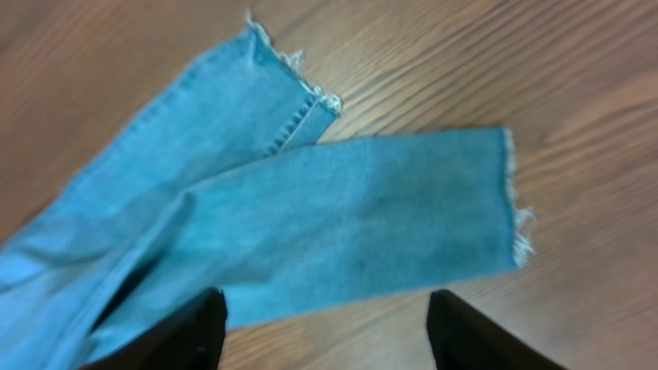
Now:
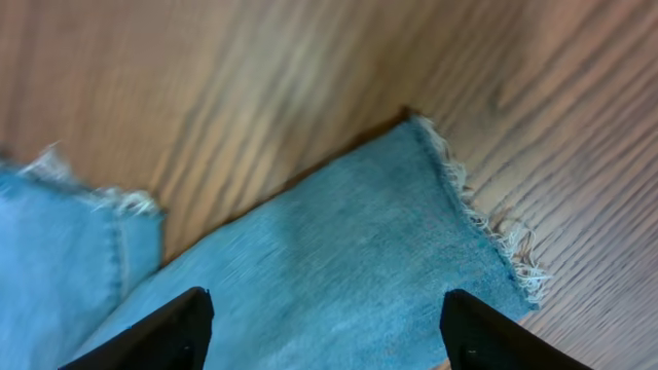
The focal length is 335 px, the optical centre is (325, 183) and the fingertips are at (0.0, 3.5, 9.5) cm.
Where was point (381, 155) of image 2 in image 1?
[478, 138]
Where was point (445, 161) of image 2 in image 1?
[510, 156]
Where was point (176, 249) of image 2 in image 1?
[329, 139]
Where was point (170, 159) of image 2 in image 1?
[362, 88]
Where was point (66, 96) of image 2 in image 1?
[330, 29]
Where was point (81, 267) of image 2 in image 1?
[268, 121]
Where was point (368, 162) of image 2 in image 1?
[469, 139]
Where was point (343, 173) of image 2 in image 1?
[455, 138]
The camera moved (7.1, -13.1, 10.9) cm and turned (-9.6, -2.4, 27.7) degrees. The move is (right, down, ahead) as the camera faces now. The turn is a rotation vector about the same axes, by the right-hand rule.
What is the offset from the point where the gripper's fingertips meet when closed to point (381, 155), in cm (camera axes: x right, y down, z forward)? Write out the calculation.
Match in image 1: (478, 138)
Lens distortion: small
With the camera's turn undone = (478, 138) rotated by (9.6, 2.4, -27.7) degrees = (448, 4)
Parallax in y = 4 - 155 = -151 px
Pixels from centre = 4 - 183 = -179 px
Depth = (focal length * move down - pixels from centre * move ahead) / parallax = (335 * (-13.1) - (-179) * 10.9) / (-151) = (-4388.5 - (-1951.1)) / (-151) = -2437.4 / (-151) = 16.1 cm
Right of the camera = (x - centre x) * depth / focal length = (381 - 325) * 16.1 / 335 = 2.7 cm
Down from the camera = (y - centre y) * depth / focal length = (155 - 183) * 16.1 / 335 = -1.3 cm
Offset = (right, down, depth) - fingertips = (2.7, -1.3, 16.1) - (0.0, 3.5, 9.5) = (2.7, -4.8, 6.6) cm
If I closed now, would that point be between the fingertips? no
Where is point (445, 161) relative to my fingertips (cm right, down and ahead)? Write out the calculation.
Match in image 1: (510, 156)
Lens distortion: small
With the camera's turn undone = (510, 156) rotated by (9.6, 2.4, -27.7) degrees = (488, 5)
Parallax in y = 5 - 161 = -156 px
Pixels from centre = 5 - 183 = -178 px
Depth = (focal length * move down - pixels from centre * move ahead) / parallax = (335 * (-13.1) - (-178) * 10.9) / (-156) = (-4388.5 - (-1940.2)) / (-156) = -2448.3 / (-156) = 15.7 cm
Right of the camera = (x - centre x) * depth / focal length = (445 - 325) * 15.7 / 335 = 5.6 cm
Down from the camera = (y - centre y) * depth / focal length = (161 - 183) * 15.7 / 335 = -1.0 cm
Offset = (right, down, depth) - fingertips = (5.6, -1.0, 15.7) - (0.0, 3.5, 9.5) = (5.6, -4.5, 6.2) cm
If I closed now, would that point be between the fingertips? no
